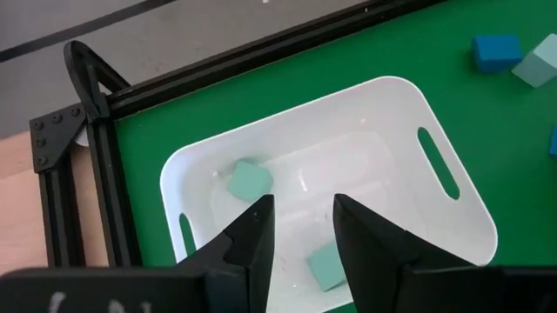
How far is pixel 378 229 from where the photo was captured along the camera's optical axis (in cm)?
7.4

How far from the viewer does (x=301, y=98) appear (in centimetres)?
29.9

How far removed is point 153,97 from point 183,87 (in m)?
0.035

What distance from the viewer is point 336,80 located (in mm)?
301

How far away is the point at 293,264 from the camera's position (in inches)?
10.03

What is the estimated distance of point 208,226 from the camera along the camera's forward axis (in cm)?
26.8

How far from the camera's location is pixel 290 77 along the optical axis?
307 mm

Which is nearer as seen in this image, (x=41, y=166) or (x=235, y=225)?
(x=235, y=225)

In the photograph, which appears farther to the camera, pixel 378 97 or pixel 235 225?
pixel 378 97

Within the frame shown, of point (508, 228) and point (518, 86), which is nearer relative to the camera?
point (508, 228)

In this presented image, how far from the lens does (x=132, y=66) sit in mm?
1328

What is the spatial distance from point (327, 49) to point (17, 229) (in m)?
0.380

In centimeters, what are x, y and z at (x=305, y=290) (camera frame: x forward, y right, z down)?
(24.8, 2.2, 11.7)

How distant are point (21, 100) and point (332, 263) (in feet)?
5.530

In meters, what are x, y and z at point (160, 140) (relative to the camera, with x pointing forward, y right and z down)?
(0.302, -0.129, -0.020)

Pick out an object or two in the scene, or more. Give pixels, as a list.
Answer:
- white tray [448, 196]

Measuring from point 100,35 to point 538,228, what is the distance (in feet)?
5.708

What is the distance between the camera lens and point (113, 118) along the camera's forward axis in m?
0.313
